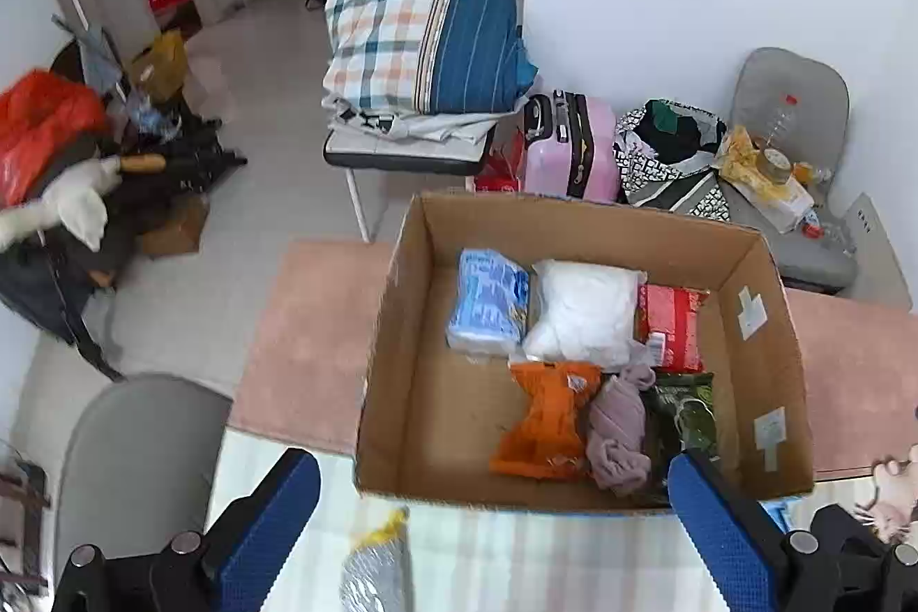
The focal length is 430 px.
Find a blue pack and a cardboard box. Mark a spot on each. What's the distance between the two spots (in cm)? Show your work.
Blue pack: at (490, 309), depth: about 37.6 cm
Cardboard box: at (437, 413), depth: about 37.2 cm
Gap in the image plane: about 10.3 cm
Depth gap = 37.6 - 37.2 = 0.4 cm
Straight-line distance = sqrt(gap in the image plane^2 + depth gap^2) = sqrt(10.3^2 + 0.4^2) = 10.3 cm
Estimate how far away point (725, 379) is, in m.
0.388
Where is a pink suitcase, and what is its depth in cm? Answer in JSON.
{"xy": [568, 130], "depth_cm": 90.5}
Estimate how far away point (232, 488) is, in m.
0.339
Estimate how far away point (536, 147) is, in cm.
90.1
